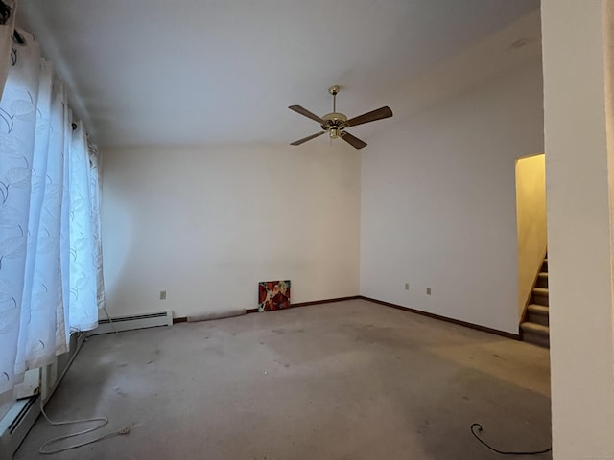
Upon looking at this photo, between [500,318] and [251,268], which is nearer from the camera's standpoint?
[500,318]

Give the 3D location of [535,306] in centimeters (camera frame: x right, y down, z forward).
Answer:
(268, 89, 321)

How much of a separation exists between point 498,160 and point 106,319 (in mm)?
5253

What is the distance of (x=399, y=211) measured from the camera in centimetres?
459

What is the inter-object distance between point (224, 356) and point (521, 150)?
12.9 feet

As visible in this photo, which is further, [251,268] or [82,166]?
[251,268]

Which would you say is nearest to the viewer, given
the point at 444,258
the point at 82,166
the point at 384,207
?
the point at 82,166

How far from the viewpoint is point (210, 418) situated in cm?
174

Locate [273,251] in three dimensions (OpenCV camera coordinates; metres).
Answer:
(-0.55, 0.36, 4.57)

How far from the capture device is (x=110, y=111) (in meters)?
2.70

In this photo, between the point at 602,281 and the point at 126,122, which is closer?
the point at 602,281

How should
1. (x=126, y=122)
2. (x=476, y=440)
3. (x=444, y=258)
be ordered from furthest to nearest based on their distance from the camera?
(x=444, y=258) > (x=126, y=122) > (x=476, y=440)

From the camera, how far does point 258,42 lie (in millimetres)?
2018

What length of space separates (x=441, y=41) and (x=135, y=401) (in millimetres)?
3784

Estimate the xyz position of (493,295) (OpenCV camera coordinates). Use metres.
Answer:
(2.27, 0.80, 3.33)

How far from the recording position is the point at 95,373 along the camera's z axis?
237 centimetres

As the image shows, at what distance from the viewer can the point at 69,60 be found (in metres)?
1.90

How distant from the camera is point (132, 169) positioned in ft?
12.2

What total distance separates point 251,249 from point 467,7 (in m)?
3.73

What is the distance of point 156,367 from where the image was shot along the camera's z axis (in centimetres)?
247

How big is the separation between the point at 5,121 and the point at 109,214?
110 inches

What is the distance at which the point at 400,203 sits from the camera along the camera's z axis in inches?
180

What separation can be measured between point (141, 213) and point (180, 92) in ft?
6.44
